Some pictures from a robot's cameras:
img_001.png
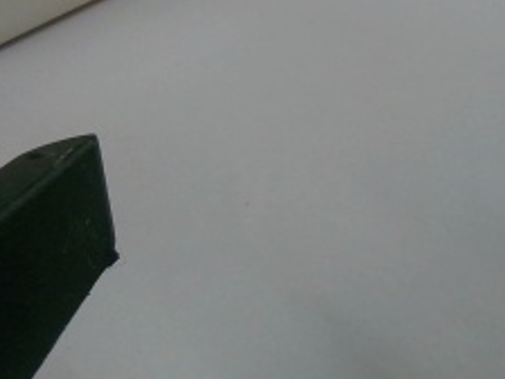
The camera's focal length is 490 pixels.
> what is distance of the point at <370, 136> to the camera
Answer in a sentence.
Relative to the camera, the point at <370, 136> sits at a depth of 238 mm.
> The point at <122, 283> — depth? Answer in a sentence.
The point at <122, 283> is at a depth of 206 mm.
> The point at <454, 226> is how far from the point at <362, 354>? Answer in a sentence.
As the crow flies, the point at <362, 354> to the point at <454, 226> is 66 mm.
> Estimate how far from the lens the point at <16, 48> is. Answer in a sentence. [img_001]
The estimated depth of the point at <16, 48> from the camera is 375 mm.
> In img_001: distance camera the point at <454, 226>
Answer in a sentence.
Looking through the camera, the point at <454, 226> is about 191 mm away.
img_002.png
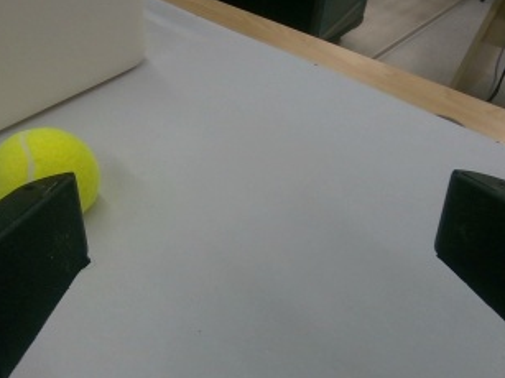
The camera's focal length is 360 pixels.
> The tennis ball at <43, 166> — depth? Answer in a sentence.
The distance from the camera to the tennis ball at <43, 166> is 207 mm.
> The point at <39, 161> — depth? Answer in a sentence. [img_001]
Relative to the camera, the point at <39, 161> sits at a depth of 84 mm.
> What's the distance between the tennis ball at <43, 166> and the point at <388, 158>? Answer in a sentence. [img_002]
The estimated distance from the point at <388, 158> to the tennis ball at <43, 166> is 265 mm.
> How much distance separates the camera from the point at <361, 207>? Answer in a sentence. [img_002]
The depth at the point at <361, 207> is 274 mm.
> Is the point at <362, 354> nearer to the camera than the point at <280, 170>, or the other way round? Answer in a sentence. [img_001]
The nearer to the camera, of the point at <280, 170> and the point at <362, 354>, is the point at <362, 354>.
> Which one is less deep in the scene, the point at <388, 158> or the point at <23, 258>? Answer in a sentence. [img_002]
In the depth comparison of the point at <388, 158> and the point at <23, 258>, the closer one is the point at <23, 258>.
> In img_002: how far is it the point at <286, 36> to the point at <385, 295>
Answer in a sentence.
The point at <286, 36> and the point at <385, 295> are 396 mm apart.
